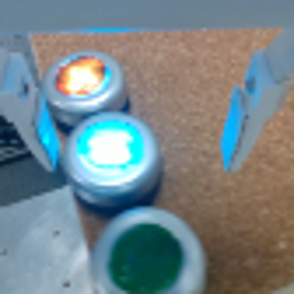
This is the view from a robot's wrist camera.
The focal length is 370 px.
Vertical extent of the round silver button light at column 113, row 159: 0.04 metres
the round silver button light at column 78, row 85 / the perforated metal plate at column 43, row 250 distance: 0.51 metres
